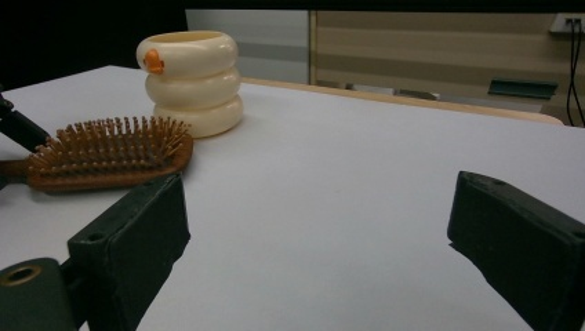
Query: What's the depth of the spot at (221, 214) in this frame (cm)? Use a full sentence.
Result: The spot at (221, 214) lies at roughly 22.1 cm from the camera.
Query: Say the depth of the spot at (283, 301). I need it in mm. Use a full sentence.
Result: The spot at (283, 301) is at a depth of 160 mm.
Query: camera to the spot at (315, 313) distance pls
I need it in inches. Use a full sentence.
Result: The estimated depth of the spot at (315, 313) from the camera is 6.0 in.
